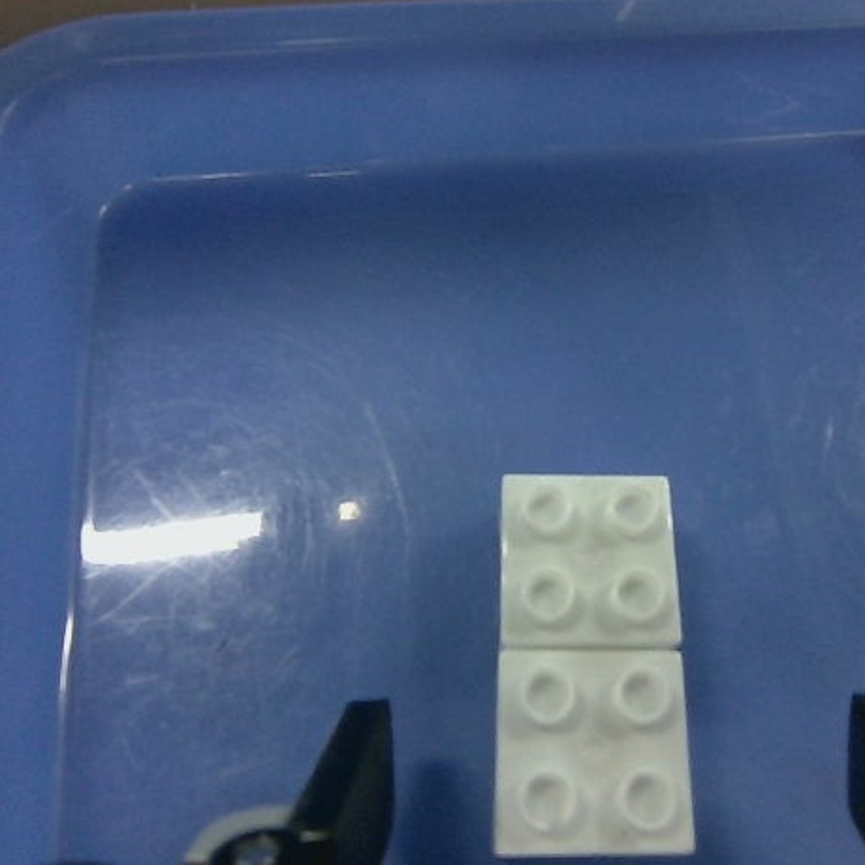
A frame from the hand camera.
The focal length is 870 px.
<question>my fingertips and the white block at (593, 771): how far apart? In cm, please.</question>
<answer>Something like 1.7 cm.</answer>
